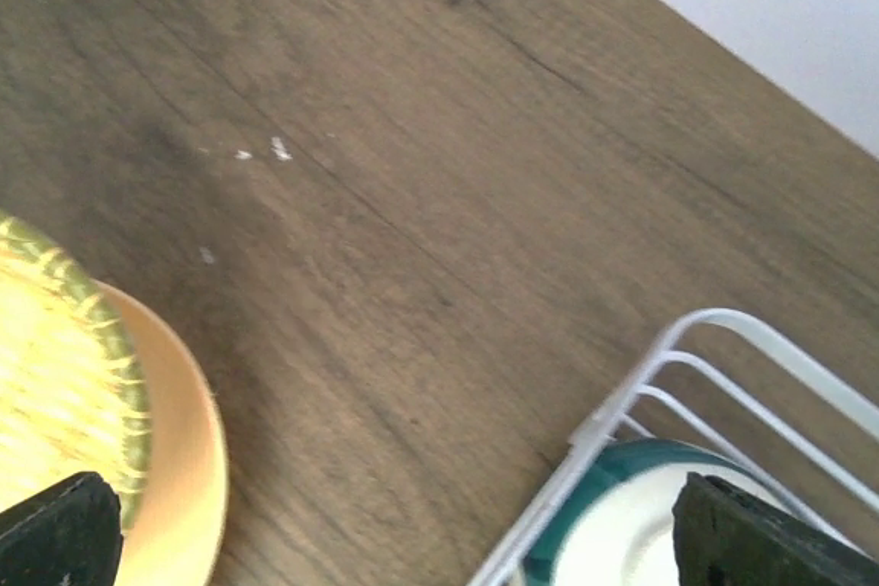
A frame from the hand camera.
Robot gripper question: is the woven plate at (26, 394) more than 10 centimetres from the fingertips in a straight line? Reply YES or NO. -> YES.
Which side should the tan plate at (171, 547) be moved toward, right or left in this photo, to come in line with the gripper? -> Right.
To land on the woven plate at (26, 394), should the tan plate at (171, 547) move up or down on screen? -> Up.
